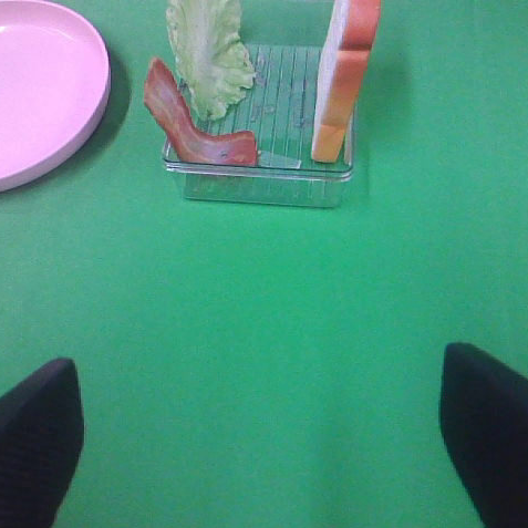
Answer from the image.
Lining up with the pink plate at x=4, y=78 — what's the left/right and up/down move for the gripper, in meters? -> Left 0.195 m / up 0.038 m.
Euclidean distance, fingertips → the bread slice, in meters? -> Approximately 0.236 m.
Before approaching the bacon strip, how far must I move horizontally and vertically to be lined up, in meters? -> Left 0.032 m / up 0.001 m.
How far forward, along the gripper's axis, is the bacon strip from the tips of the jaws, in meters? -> Approximately 0.279 m.
